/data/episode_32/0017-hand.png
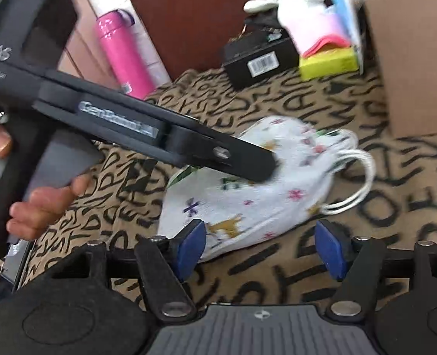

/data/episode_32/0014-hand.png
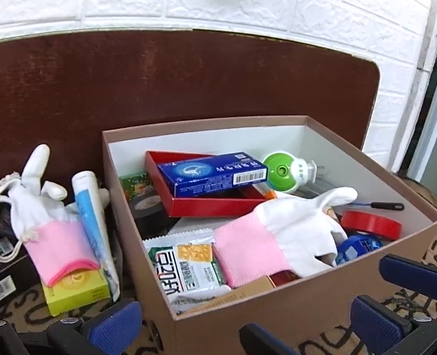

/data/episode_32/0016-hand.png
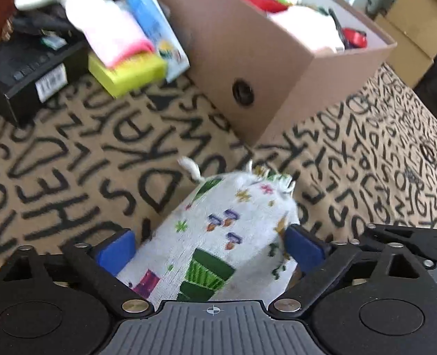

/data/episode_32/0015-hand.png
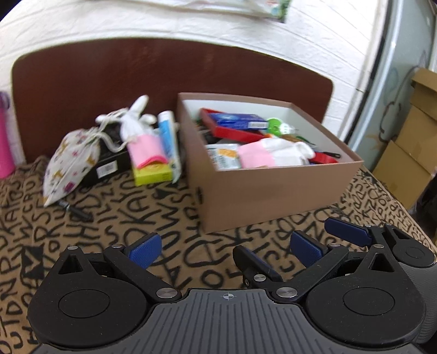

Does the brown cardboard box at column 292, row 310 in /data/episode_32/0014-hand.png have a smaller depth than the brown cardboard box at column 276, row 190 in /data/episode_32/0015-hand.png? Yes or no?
yes

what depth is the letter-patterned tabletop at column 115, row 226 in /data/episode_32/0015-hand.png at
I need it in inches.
10.1 inches

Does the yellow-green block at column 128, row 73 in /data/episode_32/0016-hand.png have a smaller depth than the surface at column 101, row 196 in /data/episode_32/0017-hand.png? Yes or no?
yes

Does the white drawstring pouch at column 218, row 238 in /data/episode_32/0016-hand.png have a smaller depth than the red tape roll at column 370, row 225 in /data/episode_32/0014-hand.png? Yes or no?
yes

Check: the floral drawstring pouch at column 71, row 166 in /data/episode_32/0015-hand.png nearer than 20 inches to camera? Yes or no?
yes

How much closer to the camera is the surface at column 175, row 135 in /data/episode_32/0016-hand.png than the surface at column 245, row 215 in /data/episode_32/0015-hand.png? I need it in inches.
2.5 inches

